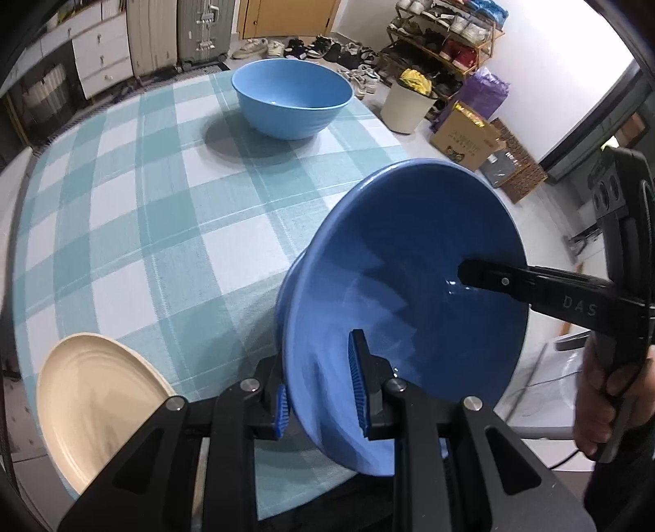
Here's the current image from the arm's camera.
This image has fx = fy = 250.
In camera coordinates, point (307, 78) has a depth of 12.3 in.
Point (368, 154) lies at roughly 14.0 in from the camera.
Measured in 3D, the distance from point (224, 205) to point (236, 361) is 6.7 in.
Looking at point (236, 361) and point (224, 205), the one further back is point (224, 205).
